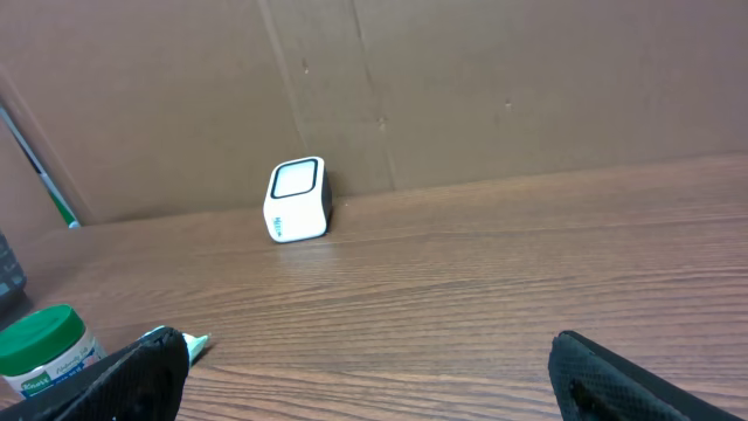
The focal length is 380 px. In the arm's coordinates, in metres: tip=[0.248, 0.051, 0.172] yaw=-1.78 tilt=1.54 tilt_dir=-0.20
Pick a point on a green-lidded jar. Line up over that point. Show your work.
Green-lidded jar: at (50, 346)
Where the gripper would land: below the image
Gap right in the image ≈ -0.316 m
Gap up in the image ≈ 0.168 m
Image right, in the arm's axes = (cos(yaw), sin(yaw)) = (cos(-1.78), sin(-1.78)) = (-0.208, -0.978)
Image up, in the arm's axes = (-sin(yaw), cos(yaw)) = (0.978, -0.208)
Move = gap right × image right + gap up × image up = -0.316 × (-0.208, -0.978) + 0.168 × (0.978, -0.208) = (0.230, 0.274) m
Target = tip + move = (0.248, 0.051) + (0.230, 0.274) = (0.478, 0.325) m
Distance to move = √(0.230² + 0.274²) = 0.358 m
Lined up to begin with (within 0.02 m)? 0.358 ≥ 0.02, so no
